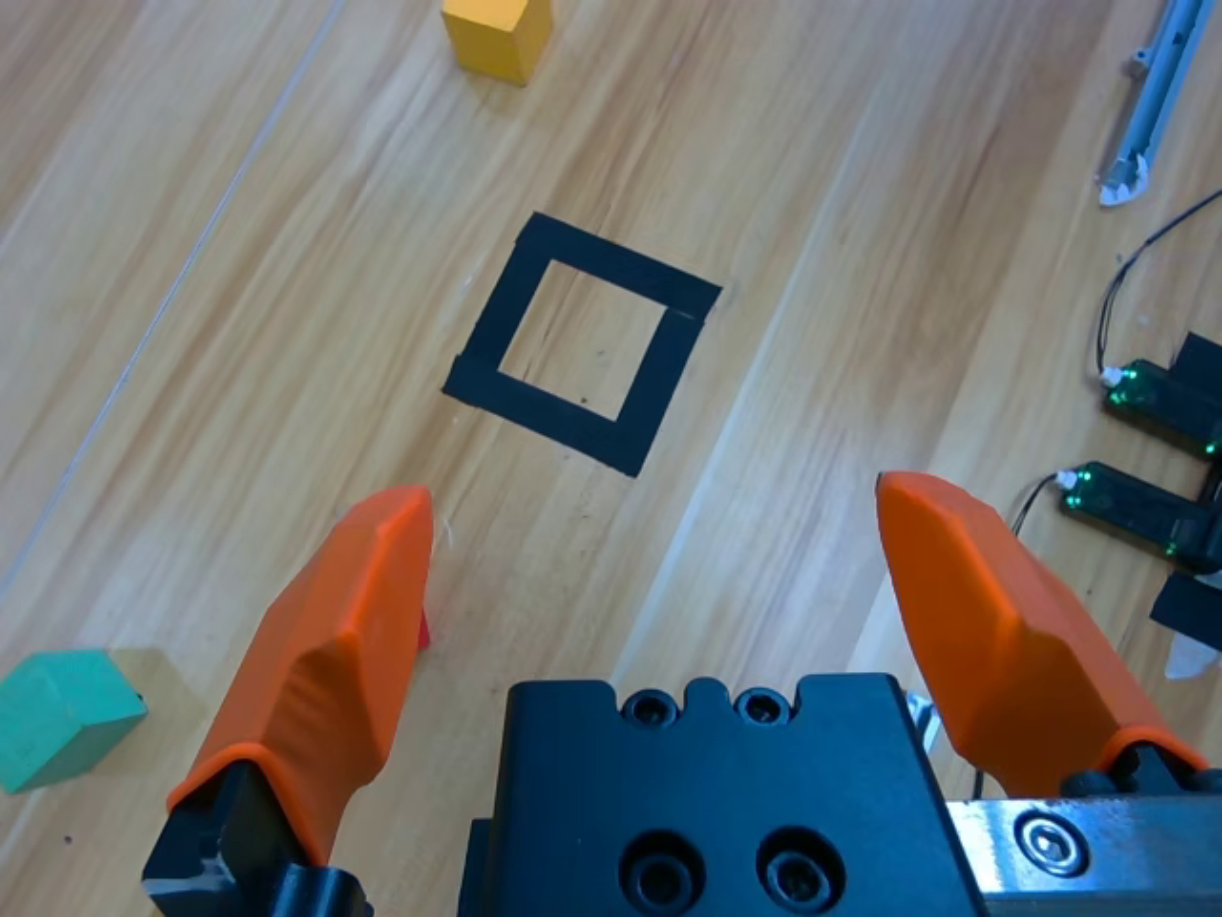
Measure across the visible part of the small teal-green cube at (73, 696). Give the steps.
Physical size ~ 5.5 cm
Opposite edges: (73, 650), (73, 776)
Size in the image = 776 - 650 = 126 px
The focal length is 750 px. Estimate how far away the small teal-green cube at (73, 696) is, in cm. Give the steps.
Depth = focal length * physical size / size in the image = 750 * 5.5 / 126 = 32.7 cm
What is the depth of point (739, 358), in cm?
35.5
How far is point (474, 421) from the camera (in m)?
0.359
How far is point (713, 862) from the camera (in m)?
0.062
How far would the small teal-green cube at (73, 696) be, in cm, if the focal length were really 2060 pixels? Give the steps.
Depth = focal length * physical size / size in the image = 2060 * 5.5 / 126 = 89.9 cm
